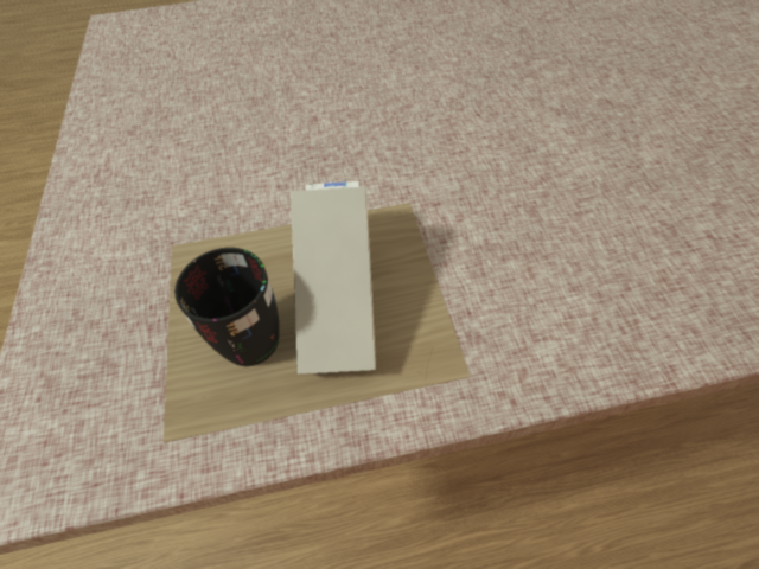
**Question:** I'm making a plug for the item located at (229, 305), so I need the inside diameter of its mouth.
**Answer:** 7 centimeters.

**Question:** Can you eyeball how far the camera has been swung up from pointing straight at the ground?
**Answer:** 35°.

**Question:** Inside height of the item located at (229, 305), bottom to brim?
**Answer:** 9 centimeters.

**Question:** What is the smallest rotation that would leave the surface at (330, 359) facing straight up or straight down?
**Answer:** 30°.

